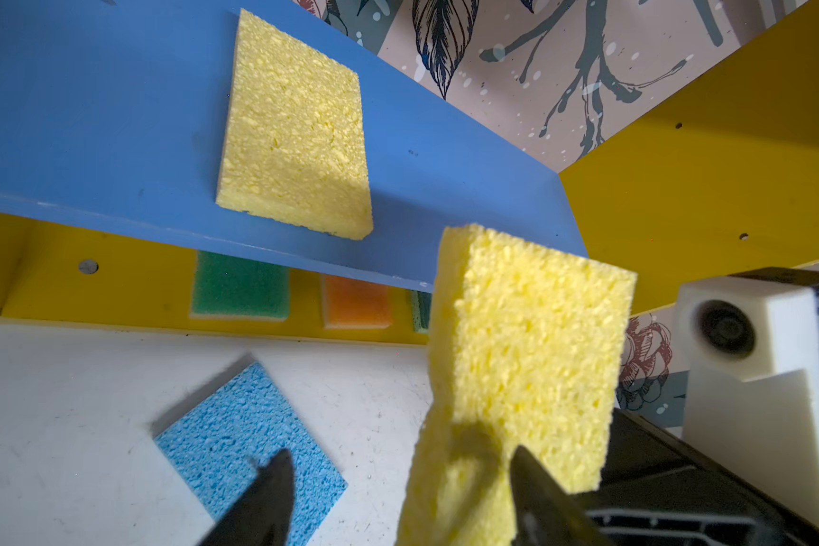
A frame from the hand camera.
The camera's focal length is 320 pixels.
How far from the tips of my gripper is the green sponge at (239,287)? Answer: Roughly 20.3 centimetres.
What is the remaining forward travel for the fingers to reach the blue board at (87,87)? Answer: Roughly 9.4 centimetres.
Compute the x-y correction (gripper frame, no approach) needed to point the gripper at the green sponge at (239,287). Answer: Left: 12.2 centimetres, down: 3.0 centimetres.
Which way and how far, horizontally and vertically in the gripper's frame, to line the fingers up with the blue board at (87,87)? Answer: Left: 13.0 centimetres, up: 9.4 centimetres.
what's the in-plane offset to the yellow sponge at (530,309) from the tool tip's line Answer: Right: 4.3 centimetres, up: 3.4 centimetres.
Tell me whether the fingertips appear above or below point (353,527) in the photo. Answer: Above.
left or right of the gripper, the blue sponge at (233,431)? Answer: Left.
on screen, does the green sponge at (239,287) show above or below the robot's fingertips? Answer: Above.
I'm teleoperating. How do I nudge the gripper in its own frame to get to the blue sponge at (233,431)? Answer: Left: 11.7 centimetres, down: 10.5 centimetres, forward: 9.7 centimetres.
